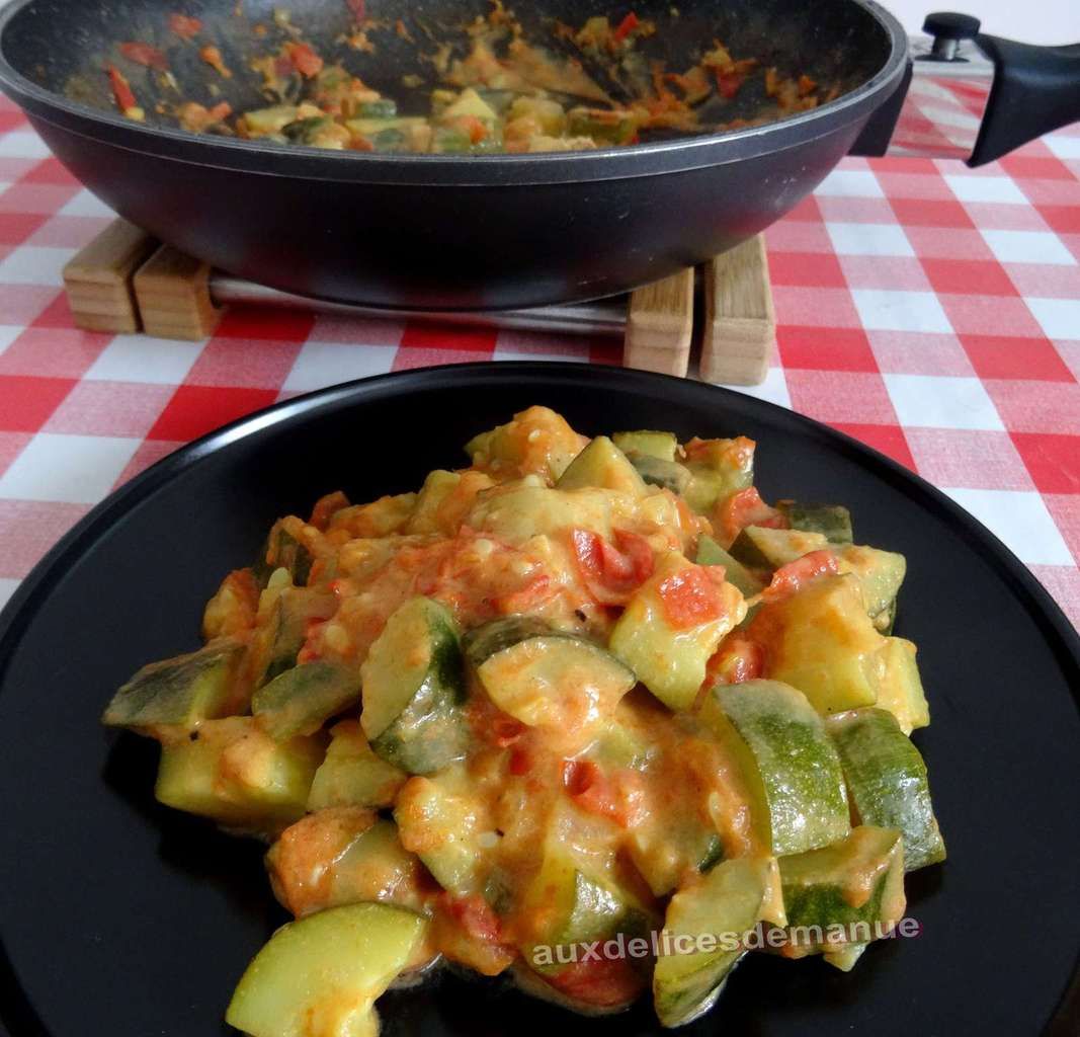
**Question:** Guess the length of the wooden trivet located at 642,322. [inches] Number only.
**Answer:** 8.8

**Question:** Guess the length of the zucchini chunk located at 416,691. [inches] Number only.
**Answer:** 1.3

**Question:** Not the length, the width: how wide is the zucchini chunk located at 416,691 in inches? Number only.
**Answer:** 0.7

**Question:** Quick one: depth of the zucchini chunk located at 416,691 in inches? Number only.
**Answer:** 11.6

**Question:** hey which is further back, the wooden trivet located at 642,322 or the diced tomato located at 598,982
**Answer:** wooden trivet

